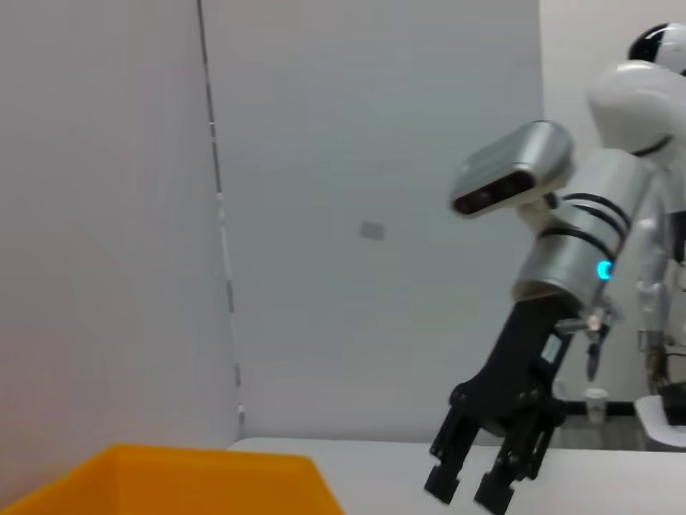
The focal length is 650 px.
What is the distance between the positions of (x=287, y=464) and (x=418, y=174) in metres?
0.407

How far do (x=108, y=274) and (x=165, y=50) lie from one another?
0.282m

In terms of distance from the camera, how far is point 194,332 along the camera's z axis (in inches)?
30.65

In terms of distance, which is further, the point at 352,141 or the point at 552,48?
the point at 552,48

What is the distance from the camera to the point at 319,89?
0.798 meters

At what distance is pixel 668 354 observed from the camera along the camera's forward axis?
7.297 feet

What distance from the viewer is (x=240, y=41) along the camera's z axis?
81.8cm

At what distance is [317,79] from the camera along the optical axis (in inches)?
31.37

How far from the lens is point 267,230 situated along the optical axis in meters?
0.839

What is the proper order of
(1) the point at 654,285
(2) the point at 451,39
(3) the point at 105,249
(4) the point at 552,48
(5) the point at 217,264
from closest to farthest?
(3) the point at 105,249 → (2) the point at 451,39 → (5) the point at 217,264 → (1) the point at 654,285 → (4) the point at 552,48

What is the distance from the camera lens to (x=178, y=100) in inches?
30.46

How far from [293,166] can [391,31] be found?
19.8cm

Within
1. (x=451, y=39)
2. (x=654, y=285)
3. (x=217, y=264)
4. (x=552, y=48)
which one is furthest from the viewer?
(x=552, y=48)

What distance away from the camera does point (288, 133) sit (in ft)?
2.675

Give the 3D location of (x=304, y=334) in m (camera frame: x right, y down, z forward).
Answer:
(-0.039, 0.096, 0.841)

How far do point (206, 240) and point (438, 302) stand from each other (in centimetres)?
29.7

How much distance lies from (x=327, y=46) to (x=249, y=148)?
6.23 inches

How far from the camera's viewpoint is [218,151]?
843 millimetres

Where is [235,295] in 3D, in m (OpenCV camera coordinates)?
(-0.132, 0.047, 0.861)

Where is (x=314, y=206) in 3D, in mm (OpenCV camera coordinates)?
(-26, -67, 818)

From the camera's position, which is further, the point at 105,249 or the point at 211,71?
the point at 211,71

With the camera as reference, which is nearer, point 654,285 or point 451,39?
point 451,39

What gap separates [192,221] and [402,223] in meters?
0.254
